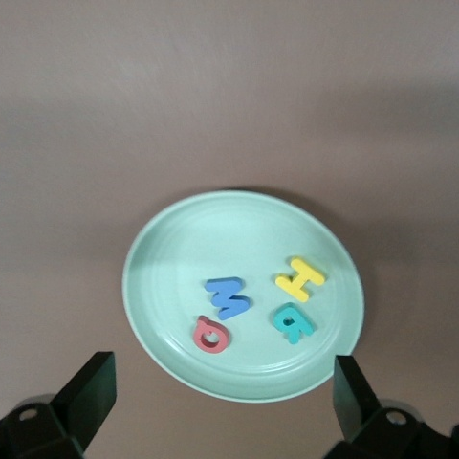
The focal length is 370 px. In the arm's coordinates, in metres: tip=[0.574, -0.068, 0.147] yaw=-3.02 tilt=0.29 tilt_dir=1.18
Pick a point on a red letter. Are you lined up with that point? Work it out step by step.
Red letter: at (210, 335)
Spot straight below the gripper: (262, 247)
Error right in the picture ≈ -0.049 m
Error up in the picture ≈ -0.091 m
Picture right, in the arm's axes = (cos(yaw), sin(yaw)) = (cos(-3.02), sin(-3.02)) = (-0.993, -0.121)
Picture up, in the arm's axes = (-sin(yaw), cos(yaw)) = (0.121, -0.993)
Move = error right * picture right + error up * picture up = -0.049 * (-0.993, -0.121) + (-0.091) * (0.121, -0.993) = (0.038, 0.096) m
Goal = tip + move = (0.574, -0.068) + (0.038, 0.096) = (0.612, 0.028) m
Distance to move = sqrt(0.038^2 + 0.096^2) = 0.103 m
Lined up (within 0.02 m)? 0.103 >= 0.02, so no
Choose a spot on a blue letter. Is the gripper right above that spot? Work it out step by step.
Blue letter: at (228, 298)
Spot straight below the gripper: (262, 247)
Error right in the picture ≈ -0.030 m
Error up in the picture ≈ -0.048 m
Picture right, in the arm's axes = (cos(yaw), sin(yaw)) = (cos(-3.02), sin(-3.02)) = (-0.993, -0.121)
Picture up, in the arm's axes = (-sin(yaw), cos(yaw)) = (0.121, -0.993)
Move = error right * picture right + error up * picture up = -0.030 * (-0.993, -0.121) + (-0.048) * (0.121, -0.993) = (0.024, 0.051) m
Goal = tip + move = (0.574, -0.068) + (0.024, 0.051) = (0.598, -0.017) m
Distance to move = sqrt(0.024^2 + 0.051^2) = 0.056 m
Lined up (within 0.02 m)? 0.056 >= 0.02, so no
